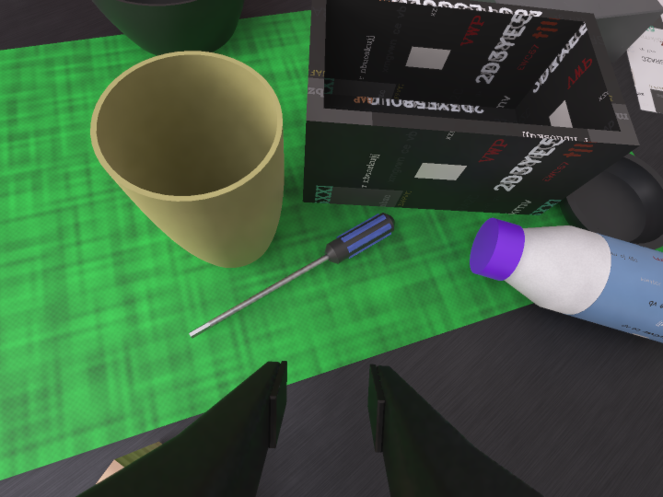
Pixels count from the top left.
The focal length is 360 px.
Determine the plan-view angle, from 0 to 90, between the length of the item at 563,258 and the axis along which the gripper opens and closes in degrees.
13
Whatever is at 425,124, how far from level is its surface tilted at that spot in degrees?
2
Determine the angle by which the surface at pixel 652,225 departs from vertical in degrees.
28
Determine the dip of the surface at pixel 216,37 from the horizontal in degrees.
68
